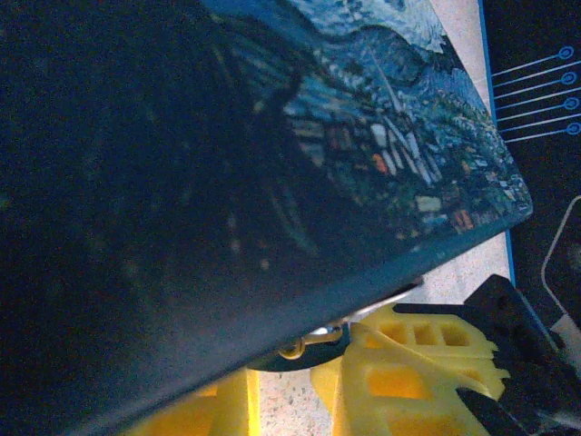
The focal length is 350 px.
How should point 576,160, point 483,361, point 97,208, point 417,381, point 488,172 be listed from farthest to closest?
point 576,160 > point 483,361 > point 488,172 > point 417,381 > point 97,208

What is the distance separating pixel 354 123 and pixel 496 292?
0.137m

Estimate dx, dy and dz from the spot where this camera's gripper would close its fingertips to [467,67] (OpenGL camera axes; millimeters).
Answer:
(230, 230, -364)

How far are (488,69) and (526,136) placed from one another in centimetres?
12.2

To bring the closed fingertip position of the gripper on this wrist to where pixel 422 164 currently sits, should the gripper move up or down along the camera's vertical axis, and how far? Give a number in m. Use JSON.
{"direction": "up", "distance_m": 0.045}

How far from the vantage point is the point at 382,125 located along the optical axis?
0.236 ft

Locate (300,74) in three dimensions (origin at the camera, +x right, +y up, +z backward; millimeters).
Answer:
(2, 26, -64)

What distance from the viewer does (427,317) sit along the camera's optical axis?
143 mm

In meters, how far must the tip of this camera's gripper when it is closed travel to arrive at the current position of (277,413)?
0.100

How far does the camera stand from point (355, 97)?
0.230 ft

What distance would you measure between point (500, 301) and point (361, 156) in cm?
13.6

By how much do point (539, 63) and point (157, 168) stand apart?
671 mm

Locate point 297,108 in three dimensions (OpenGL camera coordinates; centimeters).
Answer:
(0.1, 1.9, -6.1)

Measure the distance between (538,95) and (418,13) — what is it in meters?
0.575

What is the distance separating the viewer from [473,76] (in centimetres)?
47.1

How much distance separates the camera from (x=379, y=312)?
146 mm

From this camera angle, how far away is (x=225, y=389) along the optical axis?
61 mm

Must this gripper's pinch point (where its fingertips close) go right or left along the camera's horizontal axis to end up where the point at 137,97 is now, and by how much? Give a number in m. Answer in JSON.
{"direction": "left", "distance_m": 0.021}

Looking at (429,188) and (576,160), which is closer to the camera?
(429,188)

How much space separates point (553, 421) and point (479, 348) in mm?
29

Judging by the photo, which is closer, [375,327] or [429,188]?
[429,188]

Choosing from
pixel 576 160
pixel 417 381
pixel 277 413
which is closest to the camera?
pixel 417 381

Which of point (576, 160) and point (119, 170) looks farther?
point (576, 160)

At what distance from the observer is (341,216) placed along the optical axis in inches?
2.27

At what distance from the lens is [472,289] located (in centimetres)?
39.7

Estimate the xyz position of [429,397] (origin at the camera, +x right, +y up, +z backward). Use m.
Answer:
(0.024, -0.031, -0.060)

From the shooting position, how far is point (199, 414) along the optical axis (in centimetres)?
5.7
